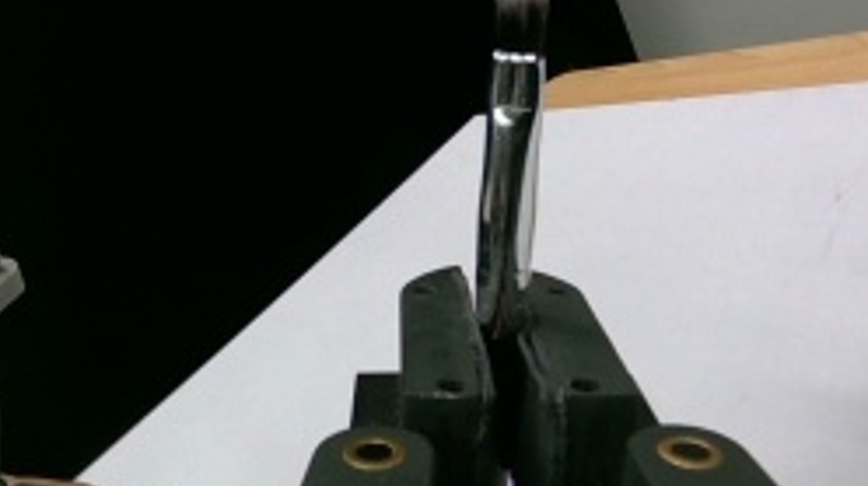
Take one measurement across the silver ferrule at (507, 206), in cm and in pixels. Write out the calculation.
Real span ≈ 3.4 cm
Opposite edges: (498, 333), (518, 54)
Span in pixels = √((518 - 498)² + (333 - 54)²) = 280 px
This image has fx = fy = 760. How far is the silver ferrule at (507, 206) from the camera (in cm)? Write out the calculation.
Distance from the camera = focal length · real span / span in pixels = 760 · 3.4 / 280 = 9.2 cm
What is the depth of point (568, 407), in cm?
7.7
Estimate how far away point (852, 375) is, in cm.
26.7
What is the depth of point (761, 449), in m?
0.263
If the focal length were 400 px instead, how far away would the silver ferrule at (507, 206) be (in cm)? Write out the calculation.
Distance from the camera = focal length · real span / span in pixels = 400 · 3.4 / 280 = 4.9 cm
